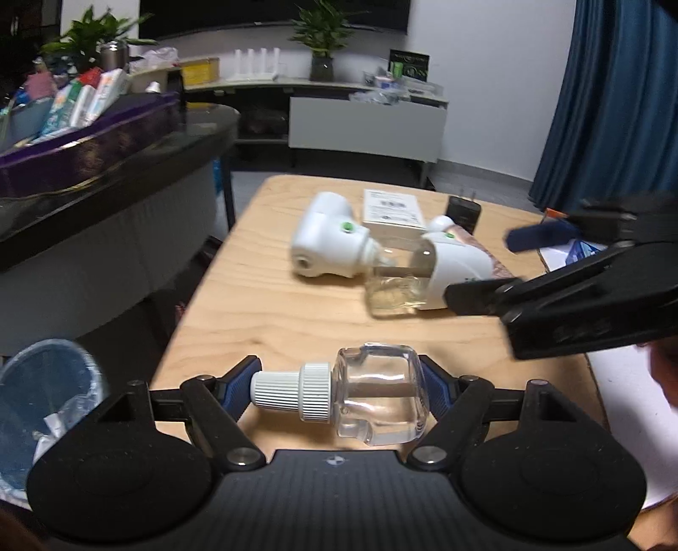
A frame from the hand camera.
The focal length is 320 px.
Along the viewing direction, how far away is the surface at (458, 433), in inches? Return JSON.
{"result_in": 2.7}
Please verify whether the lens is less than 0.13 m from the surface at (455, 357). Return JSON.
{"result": false}
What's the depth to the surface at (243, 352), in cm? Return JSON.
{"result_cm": 19.2}
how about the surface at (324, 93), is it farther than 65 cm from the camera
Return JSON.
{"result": true}
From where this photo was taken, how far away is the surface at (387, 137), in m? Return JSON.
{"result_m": 1.122}
